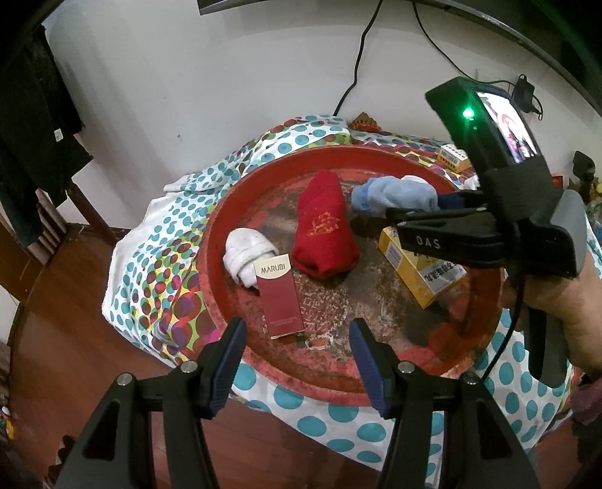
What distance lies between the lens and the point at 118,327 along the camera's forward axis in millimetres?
365

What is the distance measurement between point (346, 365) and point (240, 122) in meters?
0.553

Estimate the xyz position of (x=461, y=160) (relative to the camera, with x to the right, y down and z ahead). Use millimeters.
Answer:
(282, -171, 297)

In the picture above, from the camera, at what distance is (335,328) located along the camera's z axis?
0.639 feet

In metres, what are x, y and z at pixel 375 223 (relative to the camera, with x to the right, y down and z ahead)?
(0.093, -0.043, 0.262)

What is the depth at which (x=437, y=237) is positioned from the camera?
11.4 centimetres

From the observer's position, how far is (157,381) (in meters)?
0.068

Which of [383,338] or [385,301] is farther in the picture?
[385,301]

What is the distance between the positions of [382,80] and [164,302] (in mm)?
577

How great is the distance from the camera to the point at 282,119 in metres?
0.458

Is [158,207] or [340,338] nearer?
[340,338]

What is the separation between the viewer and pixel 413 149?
0.362m

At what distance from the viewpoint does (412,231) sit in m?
0.132

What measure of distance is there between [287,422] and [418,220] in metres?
0.186

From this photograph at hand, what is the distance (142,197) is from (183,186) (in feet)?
1.377

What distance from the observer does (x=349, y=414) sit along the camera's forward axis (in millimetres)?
150

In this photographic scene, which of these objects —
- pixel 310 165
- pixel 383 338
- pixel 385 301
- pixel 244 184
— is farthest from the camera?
pixel 310 165

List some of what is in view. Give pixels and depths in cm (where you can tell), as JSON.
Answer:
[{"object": "round red tray", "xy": [226, 241]}, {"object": "maroon Marubi box", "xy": [280, 297], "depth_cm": 17.4}, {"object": "small yellow box", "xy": [453, 156], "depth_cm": 30.6}, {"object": "white rolled sock", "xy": [245, 252], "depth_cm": 21.0}, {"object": "red sock", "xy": [324, 230], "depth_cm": 19.8}, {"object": "light blue sock", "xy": [395, 194], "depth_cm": 19.2}]
